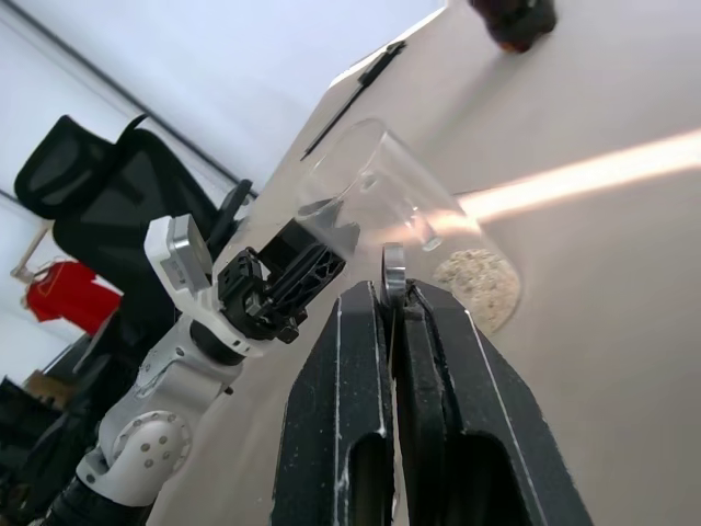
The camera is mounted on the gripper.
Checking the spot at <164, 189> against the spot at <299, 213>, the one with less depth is the spot at <299, 213>.
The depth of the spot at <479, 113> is 364 mm.
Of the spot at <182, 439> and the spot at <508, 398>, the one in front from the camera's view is the spot at <508, 398>.
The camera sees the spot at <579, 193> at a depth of 234 mm.
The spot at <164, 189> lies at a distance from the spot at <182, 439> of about 915 mm.
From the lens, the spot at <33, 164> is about 1012 mm away.
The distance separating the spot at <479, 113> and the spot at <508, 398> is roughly 349 mm.
